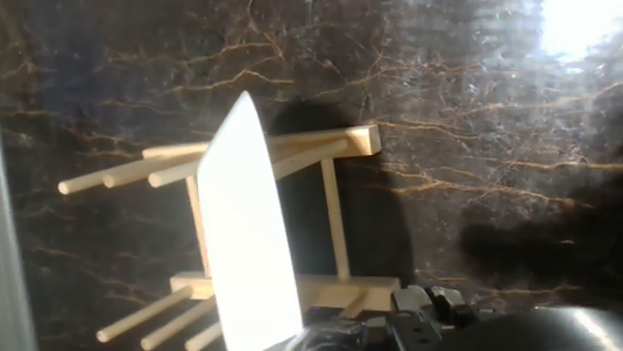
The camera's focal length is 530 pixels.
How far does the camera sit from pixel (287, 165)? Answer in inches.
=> The camera is 11.9 inches from pixel (287, 165).
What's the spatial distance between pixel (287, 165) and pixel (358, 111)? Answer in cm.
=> ~9.6 centimetres
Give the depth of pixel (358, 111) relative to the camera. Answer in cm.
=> That's 37.6 centimetres.
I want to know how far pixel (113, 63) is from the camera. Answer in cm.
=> Pixel (113, 63) sits about 47.8 centimetres away.
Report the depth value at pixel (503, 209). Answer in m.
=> About 0.342 metres.
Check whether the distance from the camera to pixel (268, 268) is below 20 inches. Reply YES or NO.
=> YES
